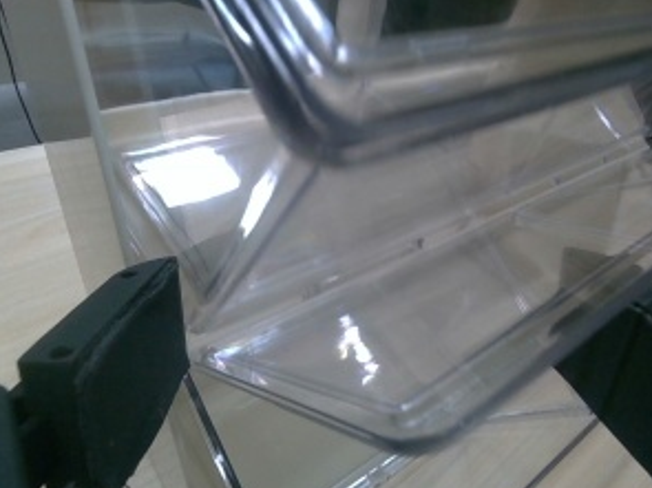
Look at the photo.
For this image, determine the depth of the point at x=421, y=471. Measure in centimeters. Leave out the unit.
23
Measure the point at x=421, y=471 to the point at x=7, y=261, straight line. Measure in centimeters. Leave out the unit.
27
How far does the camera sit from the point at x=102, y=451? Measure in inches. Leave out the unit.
3
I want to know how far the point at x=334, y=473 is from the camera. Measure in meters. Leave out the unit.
0.22
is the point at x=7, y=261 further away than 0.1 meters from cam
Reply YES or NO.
YES
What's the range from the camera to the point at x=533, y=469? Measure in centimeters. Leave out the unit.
24
